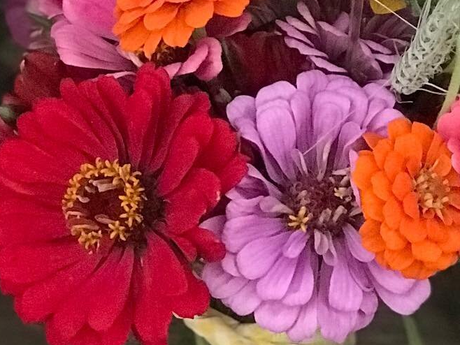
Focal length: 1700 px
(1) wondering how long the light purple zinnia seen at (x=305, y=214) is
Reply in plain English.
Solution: Tip to tip, the light purple zinnia seen at (x=305, y=214) measures about 0.081 meters.
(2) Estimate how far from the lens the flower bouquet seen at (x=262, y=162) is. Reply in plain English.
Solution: From where the picture was taken, the flower bouquet seen at (x=262, y=162) is about 0.523 meters away.
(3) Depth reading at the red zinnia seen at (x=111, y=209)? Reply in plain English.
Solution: Looking through the camera, the red zinnia seen at (x=111, y=209) is about 0.516 meters away.
